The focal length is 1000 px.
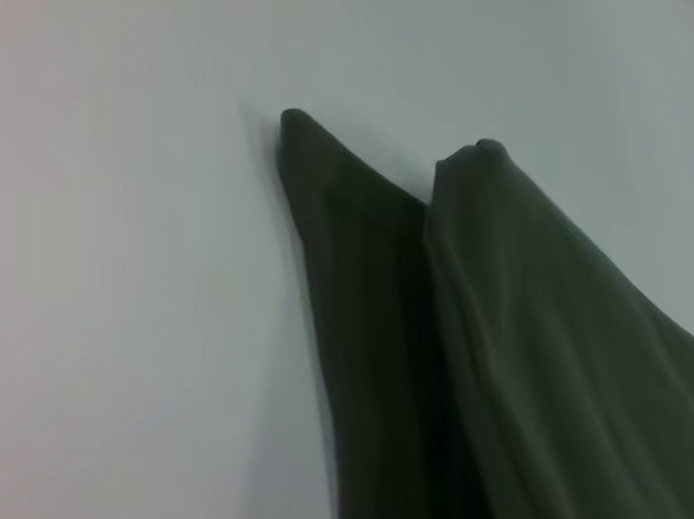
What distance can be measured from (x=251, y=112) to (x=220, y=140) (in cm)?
2.4

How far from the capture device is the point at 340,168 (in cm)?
30.1

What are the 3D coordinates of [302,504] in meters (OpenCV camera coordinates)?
(-0.009, 0.052, 0.212)

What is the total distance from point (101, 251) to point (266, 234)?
5.7 cm

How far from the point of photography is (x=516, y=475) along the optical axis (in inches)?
10.02

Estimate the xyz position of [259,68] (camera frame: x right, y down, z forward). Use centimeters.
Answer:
(-2.7, -5.9, 31.3)

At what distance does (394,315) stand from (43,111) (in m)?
0.106

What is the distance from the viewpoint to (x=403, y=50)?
40.8cm

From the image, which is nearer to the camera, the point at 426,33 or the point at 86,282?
the point at 86,282

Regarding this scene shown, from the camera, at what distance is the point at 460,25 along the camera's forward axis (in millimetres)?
483

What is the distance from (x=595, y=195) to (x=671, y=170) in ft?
0.523

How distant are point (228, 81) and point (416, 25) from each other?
0.163 meters

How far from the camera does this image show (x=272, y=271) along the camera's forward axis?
0.255m

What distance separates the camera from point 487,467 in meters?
0.256

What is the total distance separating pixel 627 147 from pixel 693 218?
2.38 inches

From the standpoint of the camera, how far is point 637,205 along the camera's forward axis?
520mm

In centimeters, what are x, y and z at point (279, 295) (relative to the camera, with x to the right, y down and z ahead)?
(-1.7, 0.9, 25.1)

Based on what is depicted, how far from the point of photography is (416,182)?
34.3cm

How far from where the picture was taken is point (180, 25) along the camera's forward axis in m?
0.294

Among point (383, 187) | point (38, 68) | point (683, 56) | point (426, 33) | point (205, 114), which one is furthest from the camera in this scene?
point (683, 56)

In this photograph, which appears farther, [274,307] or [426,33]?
[426,33]

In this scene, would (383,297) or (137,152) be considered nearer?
(137,152)

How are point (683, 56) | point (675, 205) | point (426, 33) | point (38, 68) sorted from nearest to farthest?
1. point (38, 68)
2. point (426, 33)
3. point (675, 205)
4. point (683, 56)
